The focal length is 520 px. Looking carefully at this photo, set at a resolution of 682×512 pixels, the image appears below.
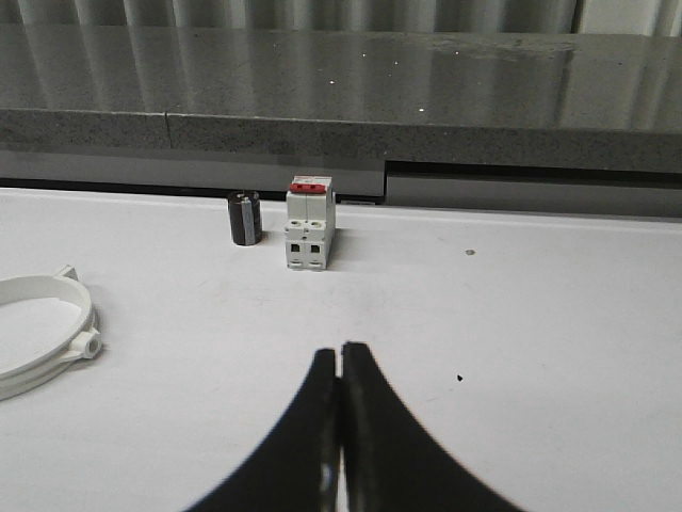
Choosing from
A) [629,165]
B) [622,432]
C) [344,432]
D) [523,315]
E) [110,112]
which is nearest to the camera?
[344,432]

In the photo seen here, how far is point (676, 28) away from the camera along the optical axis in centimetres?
101.1

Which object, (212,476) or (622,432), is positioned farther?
(622,432)

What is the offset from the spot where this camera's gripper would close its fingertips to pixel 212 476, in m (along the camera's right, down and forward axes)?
(-0.071, 0.094, 0.171)

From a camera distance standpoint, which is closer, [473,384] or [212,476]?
[212,476]

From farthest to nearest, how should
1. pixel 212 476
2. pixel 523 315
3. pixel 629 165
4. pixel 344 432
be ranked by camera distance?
pixel 629 165 → pixel 523 315 → pixel 212 476 → pixel 344 432

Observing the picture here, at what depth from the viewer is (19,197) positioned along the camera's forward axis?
1.966 ft

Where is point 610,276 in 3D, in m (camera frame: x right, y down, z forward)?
(0.234, 0.028, 0.454)

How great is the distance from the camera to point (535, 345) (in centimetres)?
37.7

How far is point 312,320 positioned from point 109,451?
0.529ft

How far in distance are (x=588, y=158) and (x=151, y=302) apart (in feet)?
1.386

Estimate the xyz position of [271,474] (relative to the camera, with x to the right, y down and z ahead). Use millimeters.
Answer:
(-9, 30, 69)

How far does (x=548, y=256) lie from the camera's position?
0.482m

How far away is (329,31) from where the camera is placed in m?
1.061

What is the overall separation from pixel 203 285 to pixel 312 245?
9.9 centimetres

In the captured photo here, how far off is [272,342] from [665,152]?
1.333ft

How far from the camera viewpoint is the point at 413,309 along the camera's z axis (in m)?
0.413

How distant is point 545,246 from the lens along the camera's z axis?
497 mm

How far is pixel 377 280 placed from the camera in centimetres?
45.1

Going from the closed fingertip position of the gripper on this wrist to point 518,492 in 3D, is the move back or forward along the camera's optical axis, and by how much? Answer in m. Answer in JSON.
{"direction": "forward", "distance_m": 0.160}

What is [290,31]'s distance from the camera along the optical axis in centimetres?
106.1

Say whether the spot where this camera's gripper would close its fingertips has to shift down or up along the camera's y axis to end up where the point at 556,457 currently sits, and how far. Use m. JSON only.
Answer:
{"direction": "down", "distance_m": 0.087}

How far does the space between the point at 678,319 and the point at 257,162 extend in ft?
1.351

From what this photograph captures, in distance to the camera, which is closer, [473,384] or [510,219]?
[473,384]

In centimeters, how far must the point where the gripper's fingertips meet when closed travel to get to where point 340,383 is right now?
2.2

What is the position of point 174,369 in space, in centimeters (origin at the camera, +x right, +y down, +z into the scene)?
(-11.1, 8.6, 36.0)

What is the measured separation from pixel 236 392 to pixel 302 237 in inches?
6.01
